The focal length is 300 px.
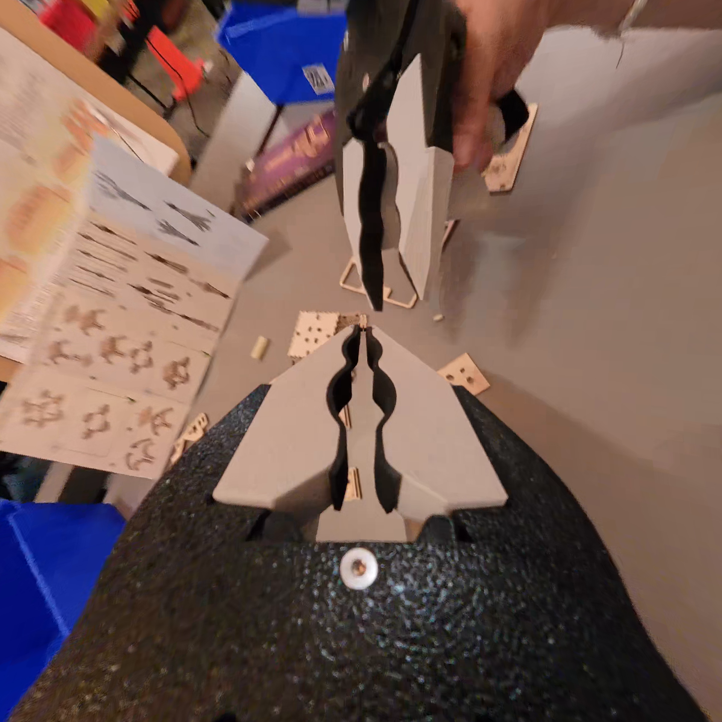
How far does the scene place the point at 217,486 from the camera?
0.219ft

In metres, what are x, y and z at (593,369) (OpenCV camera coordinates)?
(0.159, 0.006, 0.206)

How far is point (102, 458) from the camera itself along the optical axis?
1.115ft

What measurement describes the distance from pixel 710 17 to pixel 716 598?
0.336m

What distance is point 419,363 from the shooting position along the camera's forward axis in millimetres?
108

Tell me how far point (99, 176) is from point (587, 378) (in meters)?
0.459

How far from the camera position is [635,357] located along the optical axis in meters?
0.198

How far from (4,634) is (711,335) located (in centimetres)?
71.8

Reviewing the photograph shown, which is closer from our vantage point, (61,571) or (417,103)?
(417,103)

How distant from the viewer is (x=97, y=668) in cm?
4.1

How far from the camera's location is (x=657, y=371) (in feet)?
0.627

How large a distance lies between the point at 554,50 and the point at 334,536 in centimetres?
49.1

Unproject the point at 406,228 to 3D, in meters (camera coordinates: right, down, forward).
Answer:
(0.021, -0.063, 0.143)

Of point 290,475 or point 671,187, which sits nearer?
point 290,475

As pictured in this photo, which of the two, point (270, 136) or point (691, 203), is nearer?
point (691, 203)

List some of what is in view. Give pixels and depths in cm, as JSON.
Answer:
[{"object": "peg", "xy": [260, 347], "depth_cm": 34.5}, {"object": "purple box", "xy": [293, 164], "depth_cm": 39.8}]

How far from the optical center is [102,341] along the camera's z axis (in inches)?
13.32

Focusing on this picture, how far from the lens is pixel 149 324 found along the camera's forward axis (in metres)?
0.356
